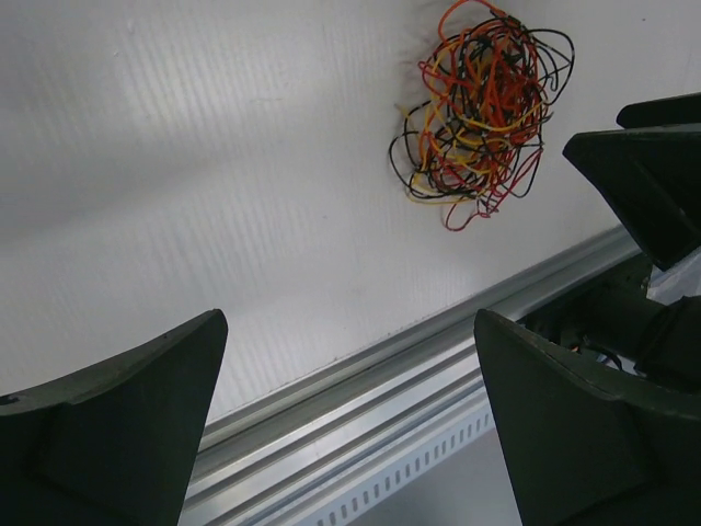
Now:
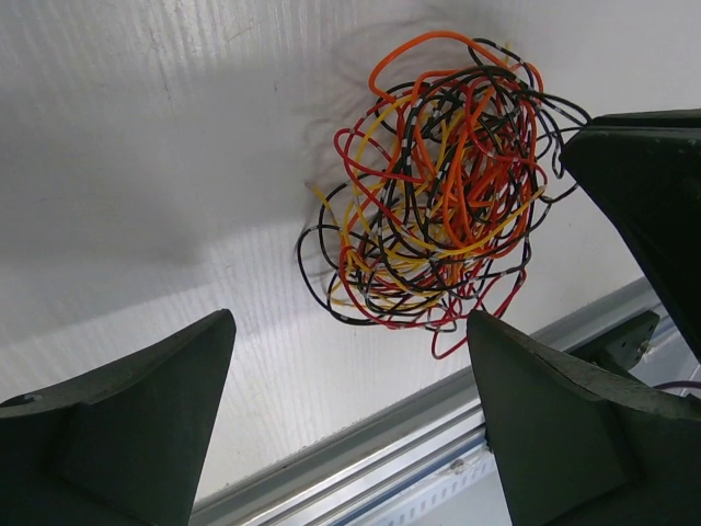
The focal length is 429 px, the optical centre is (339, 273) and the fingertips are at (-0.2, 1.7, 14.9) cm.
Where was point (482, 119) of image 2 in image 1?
[504, 54]
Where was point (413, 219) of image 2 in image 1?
[469, 112]
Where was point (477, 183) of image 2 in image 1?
[504, 94]
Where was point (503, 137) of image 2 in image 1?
[517, 67]
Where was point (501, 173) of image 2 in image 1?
[518, 90]
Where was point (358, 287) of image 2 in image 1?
[433, 172]
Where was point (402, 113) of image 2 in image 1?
[454, 53]
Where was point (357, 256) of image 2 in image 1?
[434, 141]
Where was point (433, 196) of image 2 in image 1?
[479, 100]
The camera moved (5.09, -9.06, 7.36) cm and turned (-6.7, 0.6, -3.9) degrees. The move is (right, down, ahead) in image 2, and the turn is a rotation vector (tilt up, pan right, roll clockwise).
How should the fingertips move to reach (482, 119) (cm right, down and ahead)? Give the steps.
Same point in image 1: (504, 54)
Lens distortion: small
With the camera's turn undone = (504, 54) rotated by (6.7, -0.6, 3.9) degrees = (527, 0)
Shift in y = 0 − 119 = -119 px
Pixels from centre = 0 − 273 = -273 px
Depth = (focal length × move down − pixels from centre × move ahead) ÷ shift = (429 × (-9.06) − (-273) × 7.36) ÷ (-119) = (-3886.74 − (-2009.28)) ÷ (-119) = -1877.46 ÷ (-119) = 15.8 cm
Right of the camera = (x − centre x) × depth ÷ focal length = (482 − 339) × 15.8 ÷ 429 = 5.3 cm
Down from the camera = (y − centre y) × depth ÷ focal length = (119 − 273) × 15.8 ÷ 429 = -5.7 cm
From the fingertips = (right, down, depth) − fingertips = (5.3, -5.7, 15.8) − (-0.2, 1.7, 14.9) = (5.5, -7.4, 0.9) cm
Between the fingers? no
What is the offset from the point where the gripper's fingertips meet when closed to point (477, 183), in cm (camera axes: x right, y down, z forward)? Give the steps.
Same point in image 1: (504, 94)
Lens distortion: small
With the camera's turn undone = (504, 94) rotated by (6.7, -0.6, 3.9) degrees = (522, 45)
Shift in y = 45 − 183 = -138 px
Pixels from centre = 45 − 273 = -228 px
Depth = (focal length × move down − pixels from centre × move ahead) ÷ shift = (429 × (-9.06) − (-228) × 7.36) ÷ (-138) = (-3886.74 − (-1678.08)) ÷ (-138) = -2208.66 ÷ (-138) = 16.0 cm
Right of the camera = (x − centre x) × depth ÷ focal length = (477 − 339) × 16.0 ÷ 429 = 5.1 cm
Down from the camera = (y − centre y) × depth ÷ focal length = (183 − 273) × 16.0 ÷ 429 = -3.4 cm
From the fingertips = (right, down, depth) − fingertips = (5.1, -3.4, 16.0) − (-0.2, 1.7, 14.9) = (5.3, -5.1, 1.1) cm
Between the fingers? no
